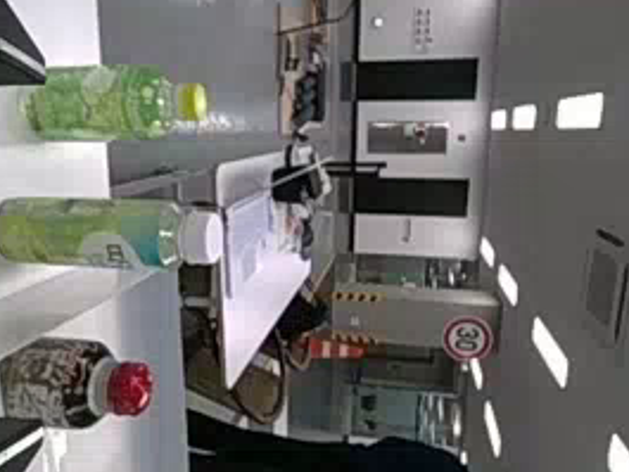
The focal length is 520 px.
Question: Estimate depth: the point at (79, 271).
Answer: I'd estimate 19.0 in.

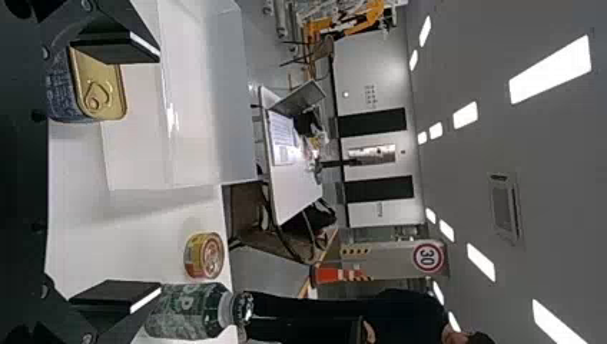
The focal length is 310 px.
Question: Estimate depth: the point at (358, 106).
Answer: I'd estimate 276.5 in.

